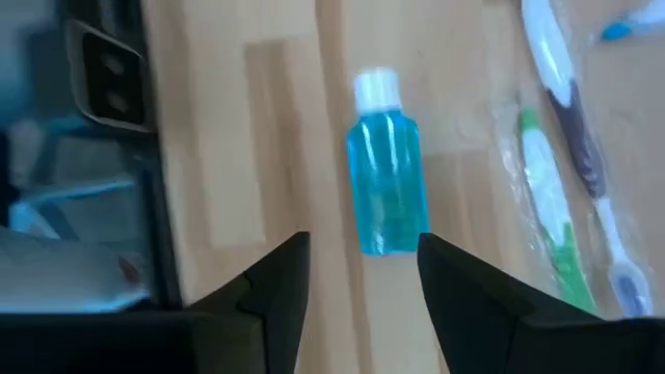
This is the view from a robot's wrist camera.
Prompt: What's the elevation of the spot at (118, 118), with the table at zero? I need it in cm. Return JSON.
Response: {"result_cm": 3.1}

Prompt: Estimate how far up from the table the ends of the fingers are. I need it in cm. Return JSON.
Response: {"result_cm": 7.3}

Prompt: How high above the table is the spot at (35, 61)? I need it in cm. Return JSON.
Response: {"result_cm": 5.5}

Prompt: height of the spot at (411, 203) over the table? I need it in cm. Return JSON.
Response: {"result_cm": 1.6}

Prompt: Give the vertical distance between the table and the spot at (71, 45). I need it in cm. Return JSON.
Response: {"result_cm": 5.2}

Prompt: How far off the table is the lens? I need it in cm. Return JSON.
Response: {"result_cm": 18.2}

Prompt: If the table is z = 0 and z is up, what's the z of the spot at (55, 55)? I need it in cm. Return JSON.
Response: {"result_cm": 5.4}

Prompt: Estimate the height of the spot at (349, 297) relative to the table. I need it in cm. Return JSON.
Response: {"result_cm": 0.0}

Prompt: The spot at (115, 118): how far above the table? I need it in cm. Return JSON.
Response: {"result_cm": 3.3}

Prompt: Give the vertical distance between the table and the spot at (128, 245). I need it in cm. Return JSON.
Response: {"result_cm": 0.0}

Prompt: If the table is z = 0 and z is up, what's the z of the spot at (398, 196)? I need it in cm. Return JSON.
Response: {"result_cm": 1.8}

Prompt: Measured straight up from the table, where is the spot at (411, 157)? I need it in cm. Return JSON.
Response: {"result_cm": 1.6}

